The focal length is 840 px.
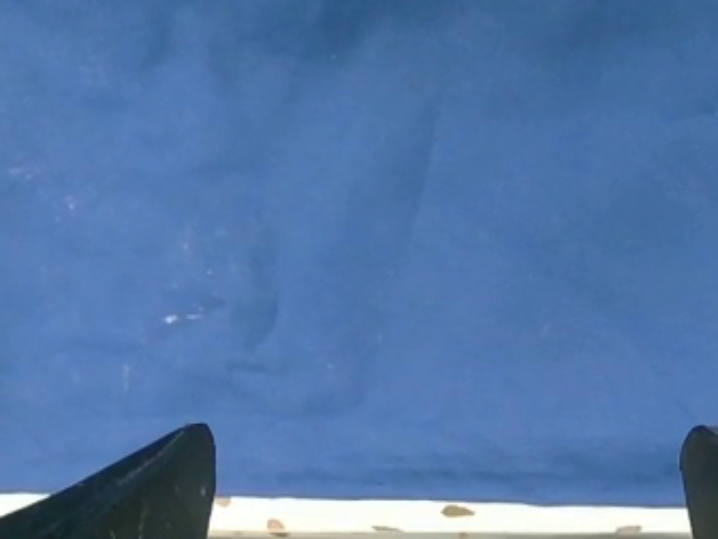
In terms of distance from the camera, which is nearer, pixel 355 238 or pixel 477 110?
pixel 477 110

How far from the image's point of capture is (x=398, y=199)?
24.4 cm

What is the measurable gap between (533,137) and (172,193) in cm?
10.8

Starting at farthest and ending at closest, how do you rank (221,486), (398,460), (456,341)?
1. (221,486)
2. (398,460)
3. (456,341)

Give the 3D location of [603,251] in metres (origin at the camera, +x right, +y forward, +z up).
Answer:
(0.071, 0.239, 0.005)

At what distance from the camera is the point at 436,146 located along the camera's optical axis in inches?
9.15

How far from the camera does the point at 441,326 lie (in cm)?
26.6

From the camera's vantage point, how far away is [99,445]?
330mm

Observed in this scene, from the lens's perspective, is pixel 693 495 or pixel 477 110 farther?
pixel 477 110

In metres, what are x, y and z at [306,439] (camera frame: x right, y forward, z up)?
(-0.018, 0.303, -0.061)

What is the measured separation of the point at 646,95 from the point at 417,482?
0.508 feet

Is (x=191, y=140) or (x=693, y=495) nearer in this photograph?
(x=693, y=495)

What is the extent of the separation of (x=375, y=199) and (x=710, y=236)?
0.096 meters

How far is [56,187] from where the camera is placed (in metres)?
0.268

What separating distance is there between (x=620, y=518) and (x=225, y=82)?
0.211 meters

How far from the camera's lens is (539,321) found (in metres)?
0.256

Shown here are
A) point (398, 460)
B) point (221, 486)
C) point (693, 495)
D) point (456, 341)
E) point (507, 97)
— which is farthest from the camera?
point (221, 486)

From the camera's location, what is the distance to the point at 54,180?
0.873ft

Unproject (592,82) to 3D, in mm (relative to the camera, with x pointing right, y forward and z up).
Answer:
(60, 213, 47)

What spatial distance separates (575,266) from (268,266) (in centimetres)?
9.4

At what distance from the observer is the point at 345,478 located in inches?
11.97

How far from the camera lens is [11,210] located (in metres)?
0.276

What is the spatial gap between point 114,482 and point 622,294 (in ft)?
0.566
